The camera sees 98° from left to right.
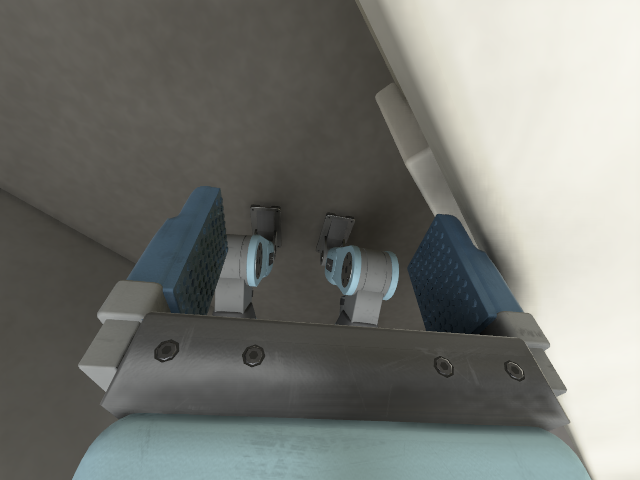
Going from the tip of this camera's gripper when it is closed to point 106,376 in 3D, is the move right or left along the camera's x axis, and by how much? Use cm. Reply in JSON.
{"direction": "left", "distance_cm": 5.2}

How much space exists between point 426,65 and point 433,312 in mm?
93

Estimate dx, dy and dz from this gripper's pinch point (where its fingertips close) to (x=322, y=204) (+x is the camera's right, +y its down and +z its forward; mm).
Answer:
(7, -141, 997)

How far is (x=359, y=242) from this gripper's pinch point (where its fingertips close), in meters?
1.159

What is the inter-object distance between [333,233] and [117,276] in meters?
1.020

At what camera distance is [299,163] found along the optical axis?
1002 millimetres

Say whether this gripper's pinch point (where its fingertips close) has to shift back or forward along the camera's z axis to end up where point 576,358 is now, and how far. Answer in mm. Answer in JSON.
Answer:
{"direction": "forward", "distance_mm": 24}

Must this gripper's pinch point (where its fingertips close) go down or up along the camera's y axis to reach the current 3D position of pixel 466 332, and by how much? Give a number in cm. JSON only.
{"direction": "down", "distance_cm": 3.5}

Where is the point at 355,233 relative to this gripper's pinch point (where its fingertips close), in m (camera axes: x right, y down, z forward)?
(0.156, -0.026, 1.106)

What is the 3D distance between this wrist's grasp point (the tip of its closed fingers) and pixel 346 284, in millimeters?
582

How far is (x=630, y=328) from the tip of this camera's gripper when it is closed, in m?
0.152

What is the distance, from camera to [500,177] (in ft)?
0.250

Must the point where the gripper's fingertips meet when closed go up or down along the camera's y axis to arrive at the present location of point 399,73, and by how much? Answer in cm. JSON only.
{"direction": "up", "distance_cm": 5.1}

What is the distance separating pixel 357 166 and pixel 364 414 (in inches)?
39.79

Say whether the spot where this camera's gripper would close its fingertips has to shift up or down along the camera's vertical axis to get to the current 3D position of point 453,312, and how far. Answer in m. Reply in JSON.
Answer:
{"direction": "down", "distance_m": 0.030}

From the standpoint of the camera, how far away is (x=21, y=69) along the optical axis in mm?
799

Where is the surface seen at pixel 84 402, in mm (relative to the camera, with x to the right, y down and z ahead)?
(-855, 590, 1005)

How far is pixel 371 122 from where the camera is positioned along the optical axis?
901 millimetres

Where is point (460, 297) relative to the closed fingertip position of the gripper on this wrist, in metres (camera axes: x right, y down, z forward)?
(0.048, 0.024, -0.031)

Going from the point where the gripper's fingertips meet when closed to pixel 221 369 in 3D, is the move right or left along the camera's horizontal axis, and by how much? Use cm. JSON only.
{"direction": "left", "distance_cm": 2.3}
